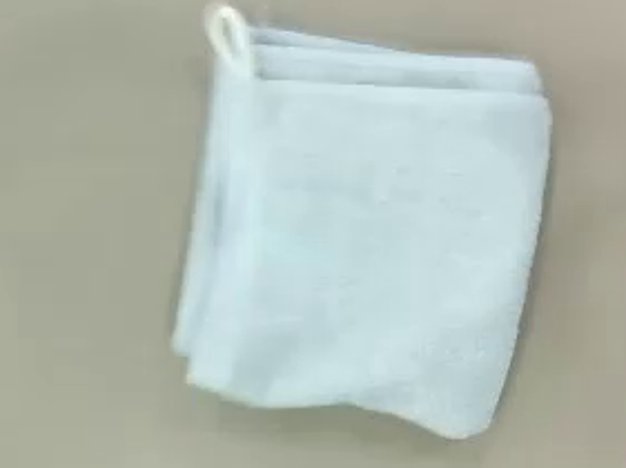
Checking: how far is the folded white towel at pixel (x=366, y=252) from my camera right now? [centimetres]
39.4 cm
is the camera less than 30 cm away from point (x=386, y=368)
Return a boolean.
False
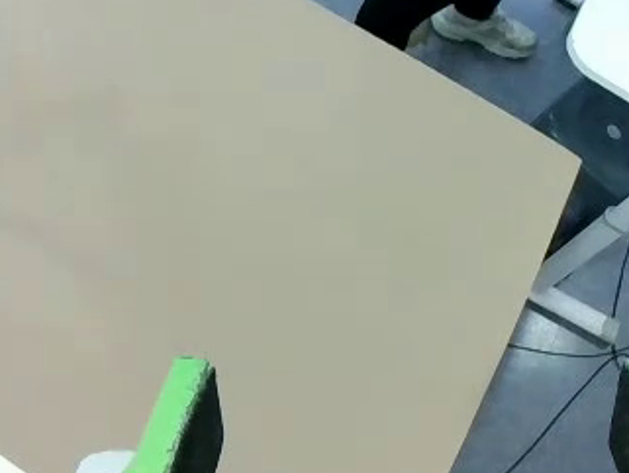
Checking: how far is point (x=241, y=57) from my camera right now? [centimetres]
77.0 cm
is the camera less than 400 cm away from point (x=500, y=448)
Return a boolean.
True
